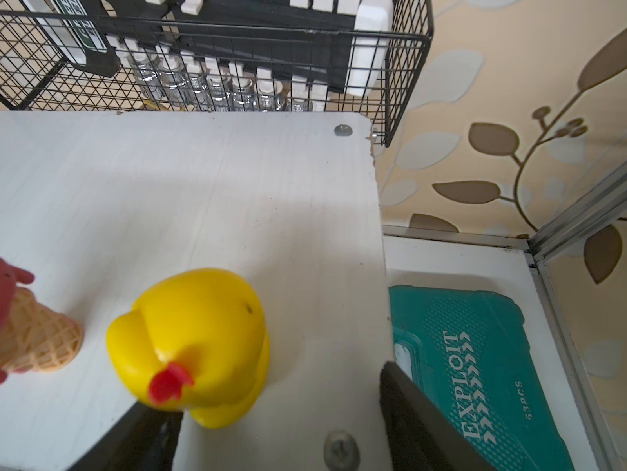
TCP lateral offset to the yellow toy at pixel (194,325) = 2 cm to the left
